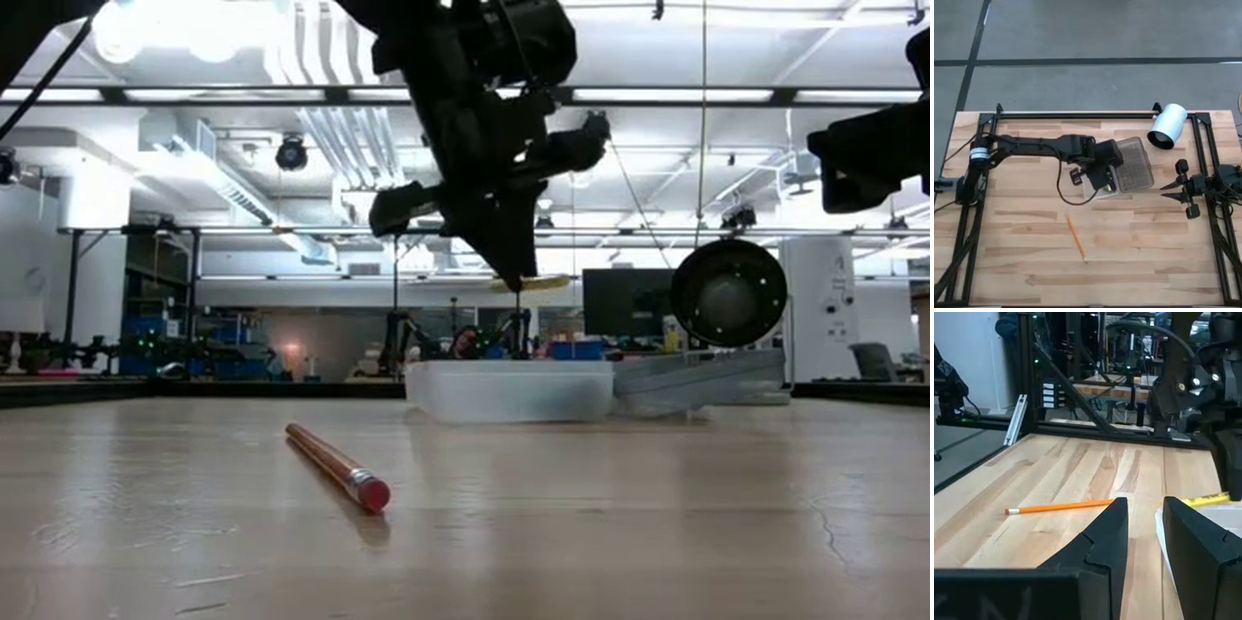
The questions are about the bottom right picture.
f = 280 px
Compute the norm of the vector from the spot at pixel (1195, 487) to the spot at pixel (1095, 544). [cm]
It comes to 49.0 centimeters.
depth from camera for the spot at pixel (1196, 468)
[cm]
59.8 centimeters, roughly.
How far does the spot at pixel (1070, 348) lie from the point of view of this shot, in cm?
I'd estimate 205.0 centimeters.
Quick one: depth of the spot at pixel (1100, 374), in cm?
It's about 214.7 centimeters away.
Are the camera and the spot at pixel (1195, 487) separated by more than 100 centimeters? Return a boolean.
False
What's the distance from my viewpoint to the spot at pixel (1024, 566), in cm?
Depth: 32.8 centimeters.
